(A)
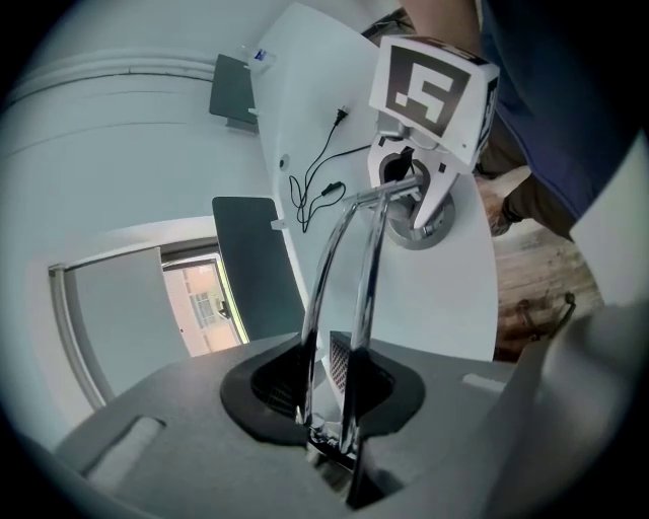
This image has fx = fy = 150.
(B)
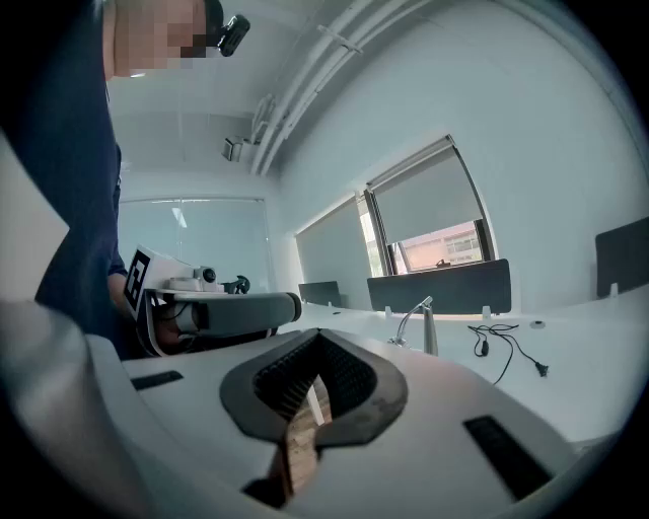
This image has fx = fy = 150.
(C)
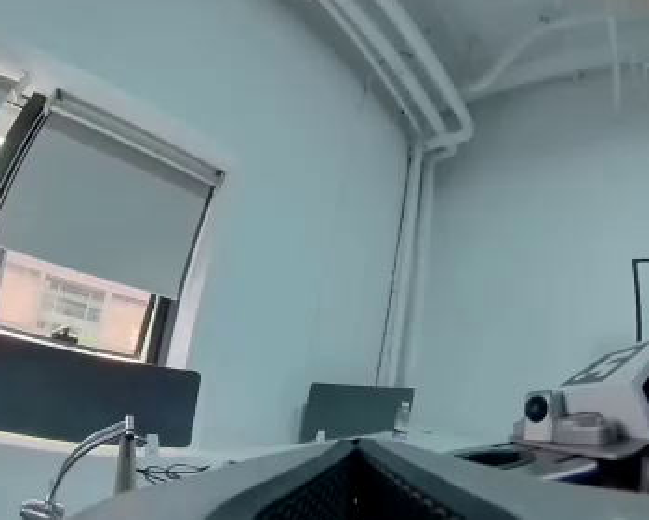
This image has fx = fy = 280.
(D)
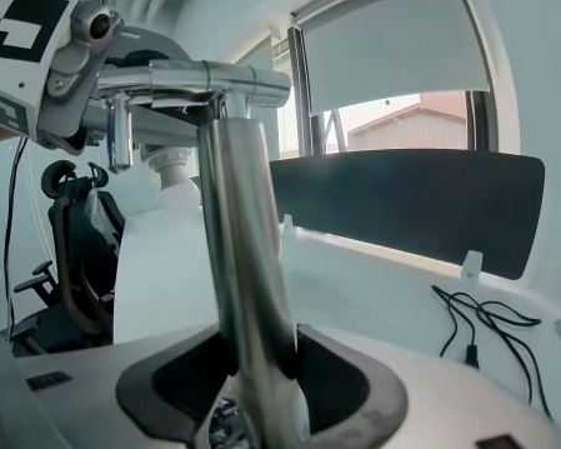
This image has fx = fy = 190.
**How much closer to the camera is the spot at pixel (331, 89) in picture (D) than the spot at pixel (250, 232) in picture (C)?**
0.376m

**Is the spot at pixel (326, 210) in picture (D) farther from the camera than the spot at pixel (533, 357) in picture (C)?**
no

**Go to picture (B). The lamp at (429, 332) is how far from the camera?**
0.315m

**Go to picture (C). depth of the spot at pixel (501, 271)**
1.442m

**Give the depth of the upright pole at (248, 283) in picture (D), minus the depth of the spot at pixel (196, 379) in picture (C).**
-0.676m

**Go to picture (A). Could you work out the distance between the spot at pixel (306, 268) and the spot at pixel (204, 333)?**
0.779m

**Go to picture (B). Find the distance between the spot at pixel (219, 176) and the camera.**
1.799m

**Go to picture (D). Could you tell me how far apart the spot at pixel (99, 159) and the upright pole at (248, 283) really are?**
2.090m

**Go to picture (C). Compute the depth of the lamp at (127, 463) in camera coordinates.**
0.273m

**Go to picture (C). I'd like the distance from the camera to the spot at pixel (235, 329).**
0.958m

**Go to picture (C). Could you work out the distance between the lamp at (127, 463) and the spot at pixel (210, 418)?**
0.625m

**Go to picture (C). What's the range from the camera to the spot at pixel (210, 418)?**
0.824m

